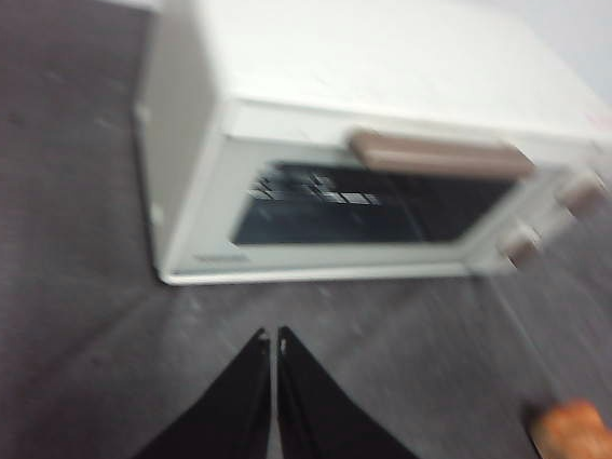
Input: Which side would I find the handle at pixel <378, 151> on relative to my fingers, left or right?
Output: Confirmed: right.
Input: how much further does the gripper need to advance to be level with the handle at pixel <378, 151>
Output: Roughly 6.1 in.
